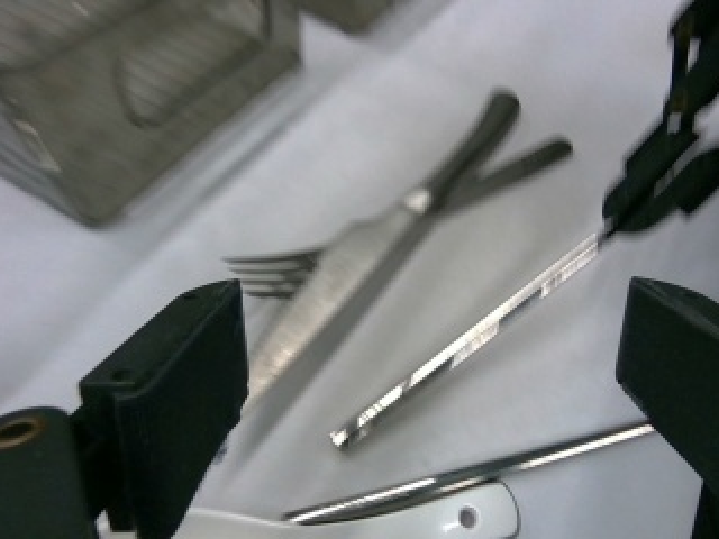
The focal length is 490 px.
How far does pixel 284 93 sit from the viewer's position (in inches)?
10.37

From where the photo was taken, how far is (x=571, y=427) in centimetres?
17.2

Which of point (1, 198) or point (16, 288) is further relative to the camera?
point (1, 198)

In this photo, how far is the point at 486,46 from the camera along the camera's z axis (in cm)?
30.2

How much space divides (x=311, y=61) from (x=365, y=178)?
9.5 centimetres

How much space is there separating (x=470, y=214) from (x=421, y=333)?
68 mm

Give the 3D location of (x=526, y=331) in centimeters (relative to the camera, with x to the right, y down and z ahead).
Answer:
(6.8, 2.5, 19.3)

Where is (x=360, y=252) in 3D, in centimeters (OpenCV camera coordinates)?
(0.1, -0.7, 19.3)

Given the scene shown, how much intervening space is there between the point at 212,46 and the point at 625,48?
270 mm

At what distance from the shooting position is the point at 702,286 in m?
0.210

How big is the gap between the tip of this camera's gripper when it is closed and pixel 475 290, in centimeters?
9.6

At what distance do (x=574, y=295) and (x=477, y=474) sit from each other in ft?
0.292

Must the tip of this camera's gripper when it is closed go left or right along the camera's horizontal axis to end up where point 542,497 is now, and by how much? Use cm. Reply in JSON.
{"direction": "right", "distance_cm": 4.3}

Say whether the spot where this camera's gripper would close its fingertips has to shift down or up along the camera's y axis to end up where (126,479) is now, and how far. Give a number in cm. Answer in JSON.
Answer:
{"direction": "down", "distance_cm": 2.1}

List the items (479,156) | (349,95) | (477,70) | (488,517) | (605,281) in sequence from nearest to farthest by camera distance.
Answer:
(488,517) < (605,281) < (479,156) < (349,95) < (477,70)

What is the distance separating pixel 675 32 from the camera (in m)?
0.152

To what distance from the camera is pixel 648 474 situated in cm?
16.4

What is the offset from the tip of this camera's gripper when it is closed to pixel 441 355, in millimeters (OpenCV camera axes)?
(13, 27, 74)

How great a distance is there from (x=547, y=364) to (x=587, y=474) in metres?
0.041

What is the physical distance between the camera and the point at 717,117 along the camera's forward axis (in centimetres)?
27.9

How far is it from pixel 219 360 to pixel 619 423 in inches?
6.08

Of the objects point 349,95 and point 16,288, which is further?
point 349,95

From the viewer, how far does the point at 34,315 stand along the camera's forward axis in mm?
186

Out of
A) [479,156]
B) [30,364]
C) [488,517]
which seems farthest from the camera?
[479,156]

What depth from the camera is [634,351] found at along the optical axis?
9.0cm

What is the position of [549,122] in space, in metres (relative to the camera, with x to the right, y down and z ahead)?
(0.107, -0.083, 0.265)

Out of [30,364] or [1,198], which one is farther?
[1,198]
